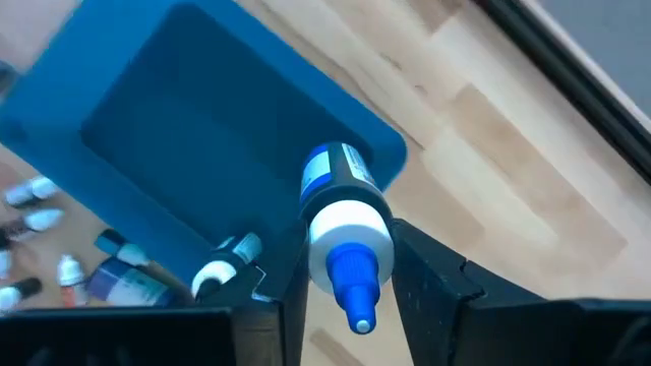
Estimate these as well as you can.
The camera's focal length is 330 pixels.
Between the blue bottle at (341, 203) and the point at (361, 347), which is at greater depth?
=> the point at (361, 347)
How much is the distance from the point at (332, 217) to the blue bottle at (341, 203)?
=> 7 millimeters
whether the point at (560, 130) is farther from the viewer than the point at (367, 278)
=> yep
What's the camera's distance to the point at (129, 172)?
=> 302 millimeters
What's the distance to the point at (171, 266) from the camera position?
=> 259 millimeters
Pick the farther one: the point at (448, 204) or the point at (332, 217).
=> the point at (448, 204)
